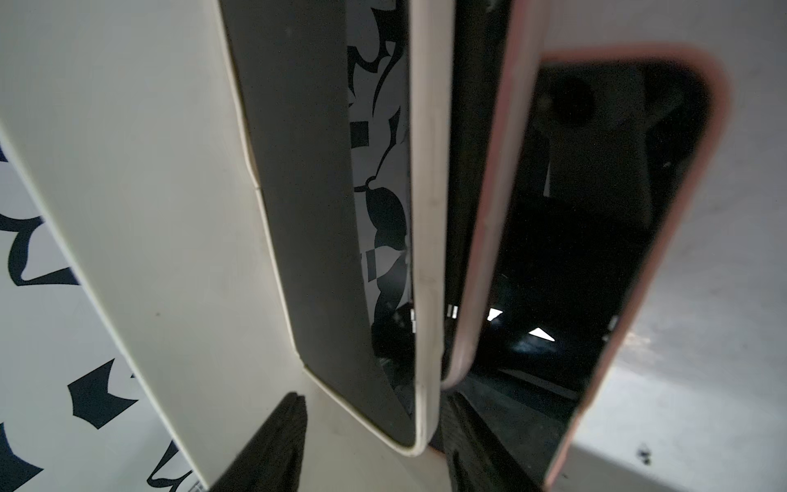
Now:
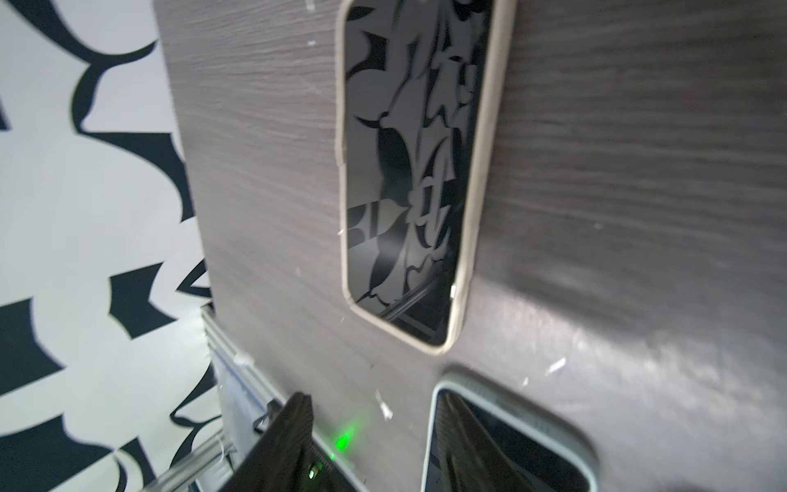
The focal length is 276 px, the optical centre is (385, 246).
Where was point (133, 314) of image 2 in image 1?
[95, 408]
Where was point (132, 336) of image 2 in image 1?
[98, 426]
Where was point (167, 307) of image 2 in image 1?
[126, 393]
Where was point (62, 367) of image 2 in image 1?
[40, 469]
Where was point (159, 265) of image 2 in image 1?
[111, 361]
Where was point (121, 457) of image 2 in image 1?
out of view
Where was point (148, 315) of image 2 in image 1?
[109, 405]
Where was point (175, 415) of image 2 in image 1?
[152, 479]
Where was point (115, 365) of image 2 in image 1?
[88, 454]
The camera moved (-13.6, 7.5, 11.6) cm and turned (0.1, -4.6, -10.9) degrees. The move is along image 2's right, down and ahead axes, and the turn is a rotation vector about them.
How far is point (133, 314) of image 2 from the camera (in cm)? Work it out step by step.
In image 1: (95, 408)
Lens distortion: small, but non-square pixels can throw off triangulation
Estimated depth ≈ 40.8 cm
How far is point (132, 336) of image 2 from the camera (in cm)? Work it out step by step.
In image 1: (98, 426)
Lens distortion: small, but non-square pixels can throw off triangulation
Estimated depth ≈ 41.6 cm
